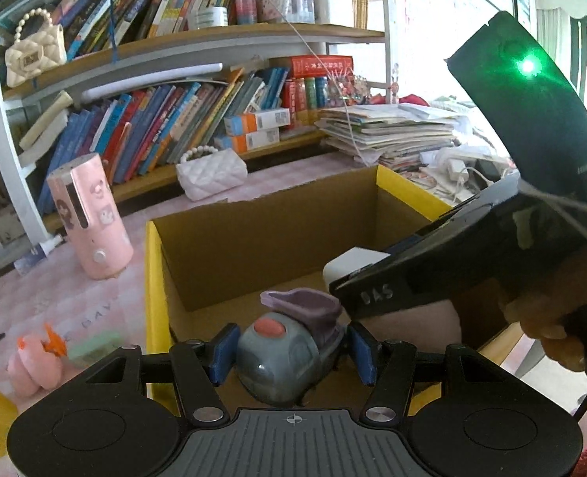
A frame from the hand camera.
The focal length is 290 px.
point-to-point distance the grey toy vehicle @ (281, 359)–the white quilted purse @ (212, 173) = 0.472m
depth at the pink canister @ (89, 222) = 0.313m
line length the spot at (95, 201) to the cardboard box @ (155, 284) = 0.231m
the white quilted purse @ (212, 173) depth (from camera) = 0.524m
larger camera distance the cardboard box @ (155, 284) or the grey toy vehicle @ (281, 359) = the cardboard box
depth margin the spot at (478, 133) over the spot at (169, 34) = 0.708m
